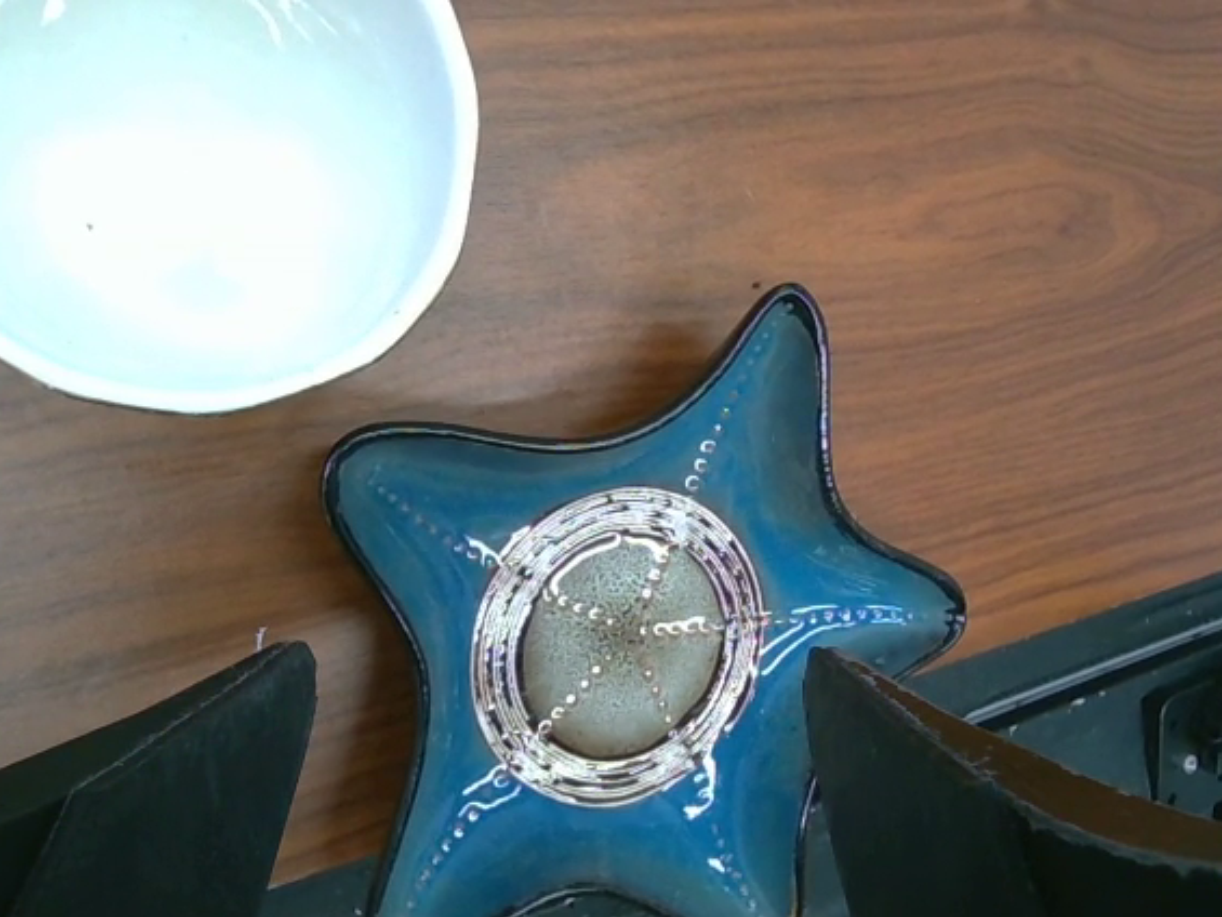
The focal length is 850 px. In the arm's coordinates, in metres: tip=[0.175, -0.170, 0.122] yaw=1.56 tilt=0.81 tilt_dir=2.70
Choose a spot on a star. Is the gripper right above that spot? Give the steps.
Star: at (613, 604)
Spot straight below the gripper: (437, 577)
Gap right in the picture ≈ 0.059 m
Gap up in the picture ≈ -0.015 m
Picture right, in the arm's axes = (cos(yaw), sin(yaw)) = (cos(1.56), sin(1.56)) = (0.011, 1.000)
Picture up, in the arm's axes = (-sin(yaw), cos(yaw)) = (-1.000, 0.011)
Move = gap right * picture right + gap up * picture up = 0.059 * (0.011, 1.000) + (-0.015) * (-1.000, 0.011) = (0.016, 0.059) m
Goal = tip + move = (0.175, -0.170) + (0.016, 0.059) = (0.191, -0.111) m
Length of the move = sqrt(0.016^2 + 0.059^2) = 0.061 m
Lined up (within 0.02 m)? 0.061 >= 0.02, so no
